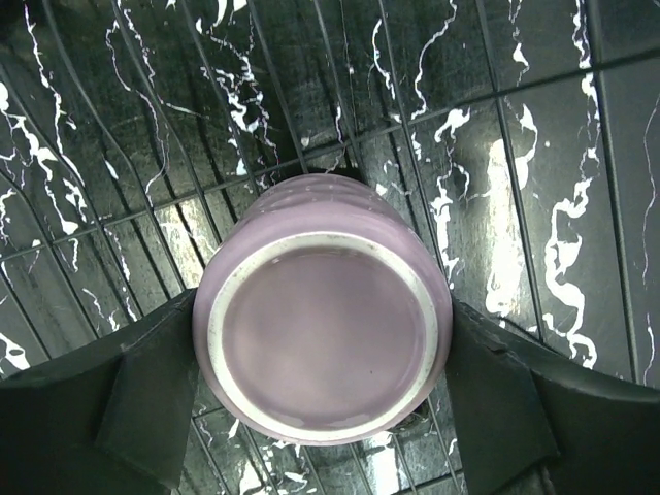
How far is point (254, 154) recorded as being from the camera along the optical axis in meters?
0.21

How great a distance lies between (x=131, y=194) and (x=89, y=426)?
16.8 cm

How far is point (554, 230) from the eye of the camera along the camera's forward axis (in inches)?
9.41

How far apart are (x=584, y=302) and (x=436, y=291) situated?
0.19 m

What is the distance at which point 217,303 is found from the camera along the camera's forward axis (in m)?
0.12

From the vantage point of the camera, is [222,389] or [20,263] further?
[20,263]

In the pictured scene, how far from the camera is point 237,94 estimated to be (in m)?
0.20

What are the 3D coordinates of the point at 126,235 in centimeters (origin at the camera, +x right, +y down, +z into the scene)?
(-11.1, -0.9, 21.7)

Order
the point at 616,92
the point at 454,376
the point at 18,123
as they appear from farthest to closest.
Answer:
1. the point at 616,92
2. the point at 18,123
3. the point at 454,376

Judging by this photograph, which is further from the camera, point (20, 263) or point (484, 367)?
point (20, 263)

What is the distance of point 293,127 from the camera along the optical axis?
21.1 cm

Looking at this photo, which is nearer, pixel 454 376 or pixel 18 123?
pixel 454 376

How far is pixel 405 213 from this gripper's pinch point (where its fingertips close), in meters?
0.10

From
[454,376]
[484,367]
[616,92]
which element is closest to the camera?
[484,367]

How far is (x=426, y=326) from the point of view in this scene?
0.393 ft

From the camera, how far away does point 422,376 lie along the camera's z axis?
0.12m

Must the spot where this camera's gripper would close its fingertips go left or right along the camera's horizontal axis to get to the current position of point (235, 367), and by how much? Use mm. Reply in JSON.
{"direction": "left", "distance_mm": 28}

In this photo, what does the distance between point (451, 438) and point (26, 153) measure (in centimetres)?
30.2

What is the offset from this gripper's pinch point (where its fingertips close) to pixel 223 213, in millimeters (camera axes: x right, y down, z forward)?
(-57, -40, 70)

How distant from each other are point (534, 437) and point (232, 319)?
0.08 m

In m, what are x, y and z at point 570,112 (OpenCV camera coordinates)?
(0.134, -0.078, 0.223)

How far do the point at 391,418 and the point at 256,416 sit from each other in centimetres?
4.3

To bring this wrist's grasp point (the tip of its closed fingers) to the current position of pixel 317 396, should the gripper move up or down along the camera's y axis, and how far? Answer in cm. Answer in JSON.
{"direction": "down", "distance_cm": 2.6}

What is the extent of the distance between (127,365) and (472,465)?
0.09 m

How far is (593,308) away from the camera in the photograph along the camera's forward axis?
10.02 inches

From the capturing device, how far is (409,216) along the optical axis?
0.23m

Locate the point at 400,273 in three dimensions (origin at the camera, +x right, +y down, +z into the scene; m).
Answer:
(0.020, 0.006, 0.116)
